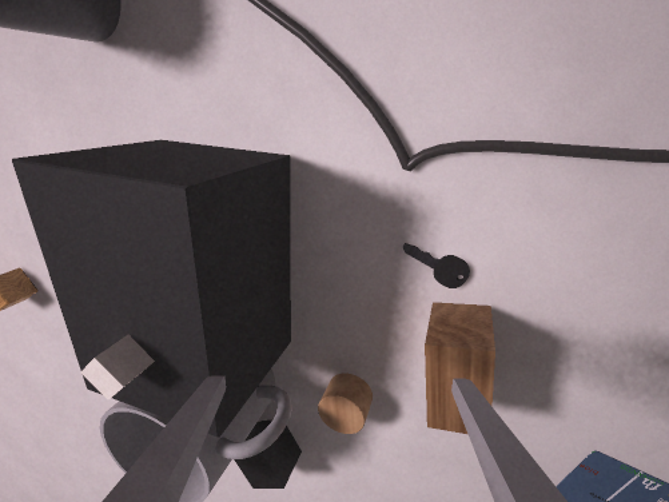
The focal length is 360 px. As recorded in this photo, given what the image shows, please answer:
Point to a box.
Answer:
(168, 262)

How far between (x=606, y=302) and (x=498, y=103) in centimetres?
12.0

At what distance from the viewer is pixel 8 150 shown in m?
0.298

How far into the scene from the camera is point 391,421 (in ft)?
0.881

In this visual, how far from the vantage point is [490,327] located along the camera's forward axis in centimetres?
18.8

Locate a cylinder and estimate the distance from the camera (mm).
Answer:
(346, 403), 244 mm

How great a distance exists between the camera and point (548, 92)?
163mm

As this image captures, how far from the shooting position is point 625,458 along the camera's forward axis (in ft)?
0.707

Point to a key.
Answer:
(442, 266)

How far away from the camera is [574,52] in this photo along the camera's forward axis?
15.5cm

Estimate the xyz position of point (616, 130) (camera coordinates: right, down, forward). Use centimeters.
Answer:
(12.7, -5.4, 15.9)

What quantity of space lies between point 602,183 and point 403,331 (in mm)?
137

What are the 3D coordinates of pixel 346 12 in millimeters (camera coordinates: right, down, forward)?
(6, -117, 179)

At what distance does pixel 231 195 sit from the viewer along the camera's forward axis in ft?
0.544

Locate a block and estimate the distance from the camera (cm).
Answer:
[116,366], 17.2 cm

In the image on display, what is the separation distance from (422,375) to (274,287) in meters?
0.119

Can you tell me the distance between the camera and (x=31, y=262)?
0.346 meters
